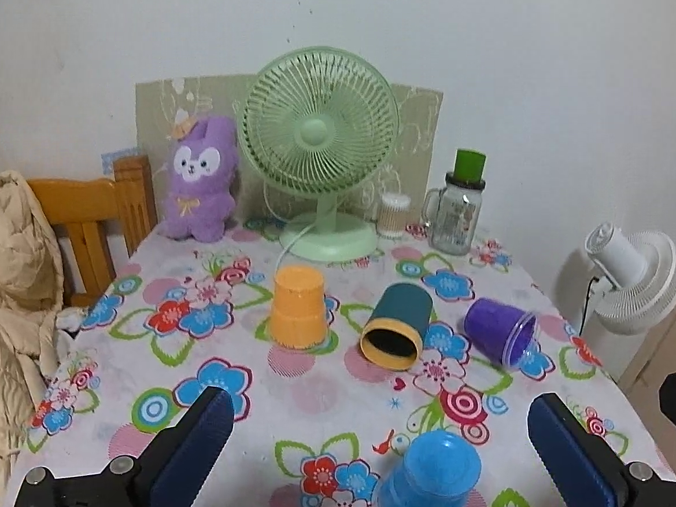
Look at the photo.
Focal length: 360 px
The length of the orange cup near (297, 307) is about 96 mm.
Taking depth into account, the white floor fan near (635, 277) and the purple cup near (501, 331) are 570 mm apart.
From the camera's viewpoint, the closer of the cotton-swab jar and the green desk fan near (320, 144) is the green desk fan.
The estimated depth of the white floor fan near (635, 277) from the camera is 690 mm.
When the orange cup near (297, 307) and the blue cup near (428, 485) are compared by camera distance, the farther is the orange cup.
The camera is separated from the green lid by 571 mm.
